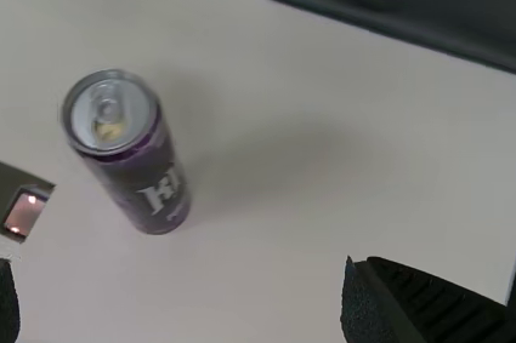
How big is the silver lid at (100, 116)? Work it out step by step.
Real size ≈ 5.0 cm
Edges: (72, 136), (145, 86)
Size in pixels = √((145 - 72)² + (136 - 86)²) = 88 px
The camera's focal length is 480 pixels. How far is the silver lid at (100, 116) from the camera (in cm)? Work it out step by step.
Distance from the camera = focal length · real size / size in pixels = 480 · 5.0 / 88 = 27.3 cm
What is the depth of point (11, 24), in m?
0.47
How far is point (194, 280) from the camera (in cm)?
39.0
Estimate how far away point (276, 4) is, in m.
0.46
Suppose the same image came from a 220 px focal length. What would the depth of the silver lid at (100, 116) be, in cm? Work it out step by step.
Distance from the camera = focal length · real size / size in pixels = 220 · 5.0 / 88 = 12.5 cm
